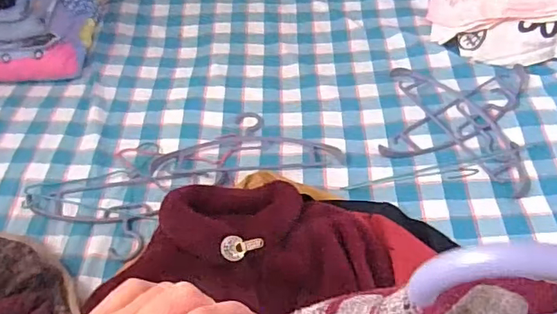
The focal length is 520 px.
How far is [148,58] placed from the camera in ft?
4.279

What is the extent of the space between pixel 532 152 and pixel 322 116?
1.423 ft

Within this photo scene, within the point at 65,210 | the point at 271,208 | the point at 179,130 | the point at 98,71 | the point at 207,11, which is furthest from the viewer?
the point at 207,11

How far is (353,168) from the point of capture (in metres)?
1.039

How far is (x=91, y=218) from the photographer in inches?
39.44

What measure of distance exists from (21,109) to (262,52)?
588 mm

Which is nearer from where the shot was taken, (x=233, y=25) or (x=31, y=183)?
(x=31, y=183)

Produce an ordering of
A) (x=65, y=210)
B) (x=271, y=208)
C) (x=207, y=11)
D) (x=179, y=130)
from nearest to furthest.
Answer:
(x=271, y=208), (x=65, y=210), (x=179, y=130), (x=207, y=11)

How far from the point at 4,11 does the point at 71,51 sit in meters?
0.159

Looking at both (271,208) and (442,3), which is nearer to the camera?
(271,208)

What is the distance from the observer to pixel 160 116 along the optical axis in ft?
3.860

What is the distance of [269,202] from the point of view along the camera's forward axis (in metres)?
0.914

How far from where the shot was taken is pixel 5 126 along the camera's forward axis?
115.4 cm

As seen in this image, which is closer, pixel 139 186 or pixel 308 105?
pixel 139 186

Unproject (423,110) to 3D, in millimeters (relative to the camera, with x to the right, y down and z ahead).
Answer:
(316, -102, 1122)

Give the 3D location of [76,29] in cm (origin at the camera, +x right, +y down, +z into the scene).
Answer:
(-49.7, -31.2, 126.5)

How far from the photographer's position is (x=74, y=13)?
127.7 centimetres

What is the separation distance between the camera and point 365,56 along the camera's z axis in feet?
4.166

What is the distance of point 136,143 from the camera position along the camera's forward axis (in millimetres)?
1121

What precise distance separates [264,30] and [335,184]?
21.23 inches

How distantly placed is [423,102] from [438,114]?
51 millimetres

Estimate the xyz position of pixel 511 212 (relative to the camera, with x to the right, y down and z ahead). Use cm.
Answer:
(42.9, 10.3, 95.0)

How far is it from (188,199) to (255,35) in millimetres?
624
